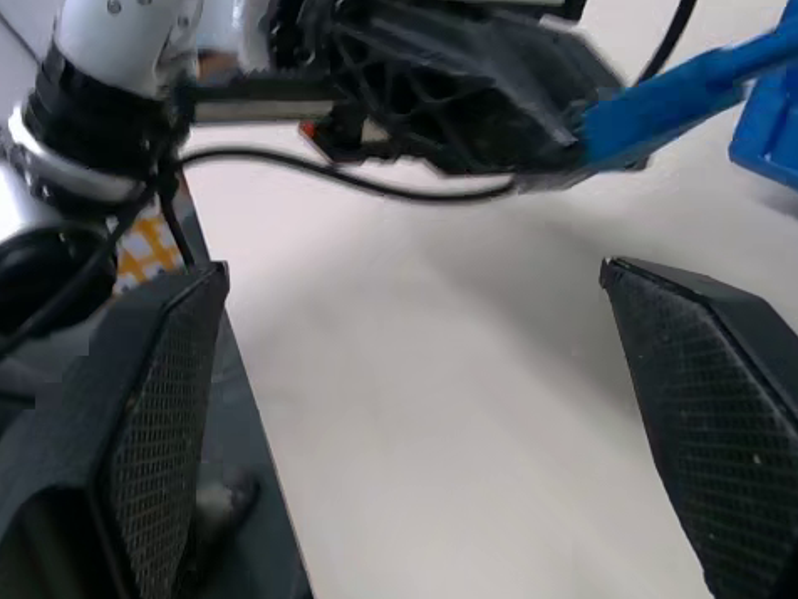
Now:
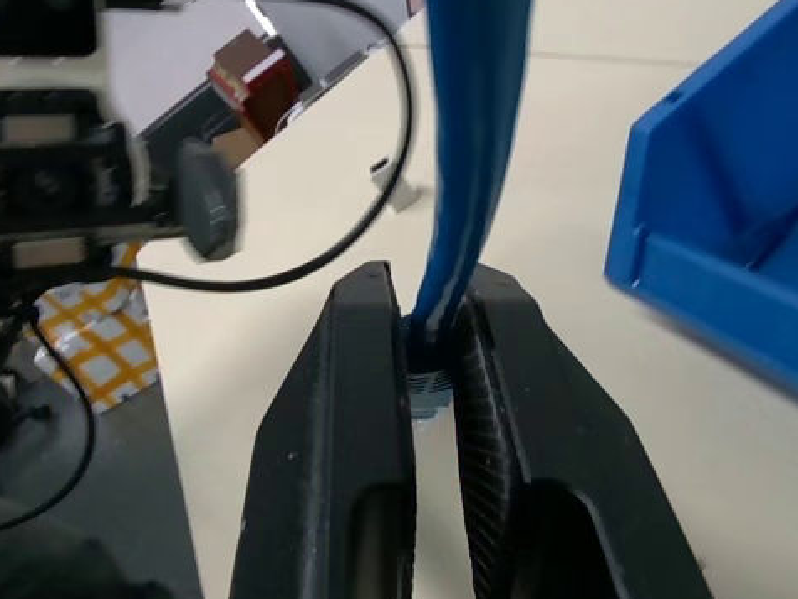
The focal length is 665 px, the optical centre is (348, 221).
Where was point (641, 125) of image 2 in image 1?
out of view
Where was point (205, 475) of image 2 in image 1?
[257, 333]
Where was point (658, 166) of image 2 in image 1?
out of view
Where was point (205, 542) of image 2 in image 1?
[259, 393]
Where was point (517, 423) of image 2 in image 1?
on the gripper
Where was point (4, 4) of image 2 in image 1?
out of view
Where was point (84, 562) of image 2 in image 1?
hidden
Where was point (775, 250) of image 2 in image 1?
out of view
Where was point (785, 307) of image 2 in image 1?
out of view
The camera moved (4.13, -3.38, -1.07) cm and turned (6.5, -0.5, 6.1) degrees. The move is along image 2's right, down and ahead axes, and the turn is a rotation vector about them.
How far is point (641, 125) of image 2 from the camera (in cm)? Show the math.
Match in image 1: out of view, so can't triangulate
Estimated depth ~ 23.1 cm
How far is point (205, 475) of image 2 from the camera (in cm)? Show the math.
Match in image 1: (257, 333)
Lens distortion: small
Corrected for the turn = (257, 333) rotated by (-6.5, 0.5, -6.1) degrees = (277, 421)
Parallax in x = 277 - 205 = 72 px
Pixels from centre = 277 - 348 = -71 px
Depth = (focal length * move right - pixels from centre * move ahead) / parallax = (665 * 4.13 - (-71) * (-1.07)) / 72 = (2746.45 - 75.97) / 72 = 2670.48 / 72 = 37.1 cm
